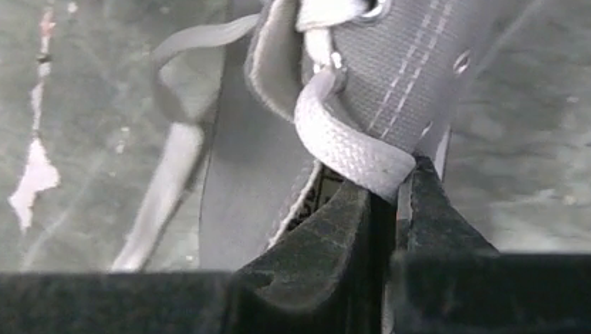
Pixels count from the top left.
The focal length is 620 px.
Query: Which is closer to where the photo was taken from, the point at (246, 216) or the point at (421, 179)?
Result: the point at (421, 179)
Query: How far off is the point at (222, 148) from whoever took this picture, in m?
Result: about 0.173 meters
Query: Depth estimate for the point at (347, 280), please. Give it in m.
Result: about 0.081 meters
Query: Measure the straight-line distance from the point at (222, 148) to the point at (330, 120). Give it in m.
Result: about 0.059 meters
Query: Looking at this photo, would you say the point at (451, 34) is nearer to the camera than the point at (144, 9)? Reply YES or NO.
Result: YES
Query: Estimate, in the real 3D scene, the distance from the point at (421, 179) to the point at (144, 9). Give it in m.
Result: about 0.125 meters
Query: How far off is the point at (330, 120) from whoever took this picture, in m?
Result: about 0.120 meters
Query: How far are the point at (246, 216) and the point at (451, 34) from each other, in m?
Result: about 0.072 meters
